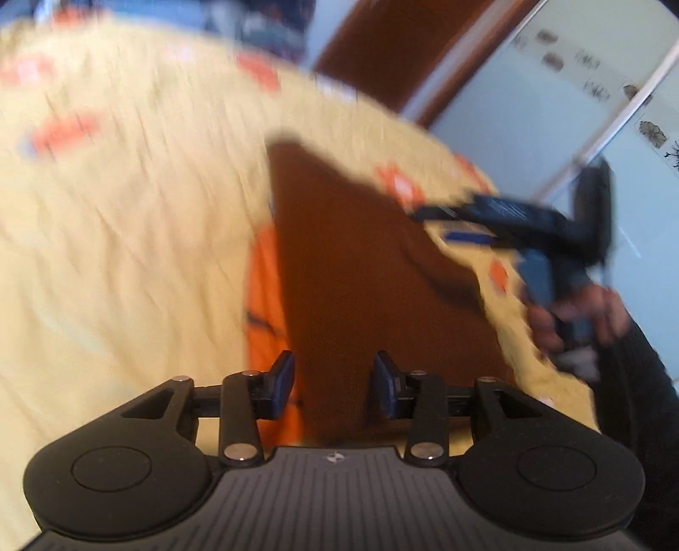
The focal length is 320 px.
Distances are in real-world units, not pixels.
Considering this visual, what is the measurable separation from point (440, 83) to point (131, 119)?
258.1 cm

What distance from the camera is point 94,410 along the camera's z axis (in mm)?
115

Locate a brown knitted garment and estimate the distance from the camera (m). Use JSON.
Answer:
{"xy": [360, 275], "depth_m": 0.252}

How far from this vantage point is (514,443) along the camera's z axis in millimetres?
56

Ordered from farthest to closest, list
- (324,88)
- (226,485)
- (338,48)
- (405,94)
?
(405,94) → (338,48) → (324,88) → (226,485)

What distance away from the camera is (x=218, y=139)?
0.285 metres

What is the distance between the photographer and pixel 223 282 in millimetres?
203

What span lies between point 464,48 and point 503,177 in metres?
1.676

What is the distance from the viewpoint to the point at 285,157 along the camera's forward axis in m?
0.288

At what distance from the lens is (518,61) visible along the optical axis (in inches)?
38.76

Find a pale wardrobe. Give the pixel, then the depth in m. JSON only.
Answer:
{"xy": [552, 106], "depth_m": 0.877}

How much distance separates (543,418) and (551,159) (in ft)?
3.983

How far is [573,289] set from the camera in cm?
19.3

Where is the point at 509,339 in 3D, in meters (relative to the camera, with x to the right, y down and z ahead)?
(0.218, 0.071, 0.353)

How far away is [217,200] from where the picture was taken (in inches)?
9.44

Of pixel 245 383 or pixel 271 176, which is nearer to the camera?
pixel 245 383

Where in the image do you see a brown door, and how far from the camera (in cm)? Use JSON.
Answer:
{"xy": [381, 55], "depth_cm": 196.6}

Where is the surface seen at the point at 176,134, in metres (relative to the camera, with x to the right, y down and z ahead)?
(-0.155, -0.144, 0.257)

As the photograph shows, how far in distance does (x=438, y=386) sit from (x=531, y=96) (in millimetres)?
1405

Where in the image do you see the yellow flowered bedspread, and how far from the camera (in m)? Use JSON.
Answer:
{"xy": [127, 233], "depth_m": 0.180}

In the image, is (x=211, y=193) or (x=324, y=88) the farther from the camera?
(x=324, y=88)
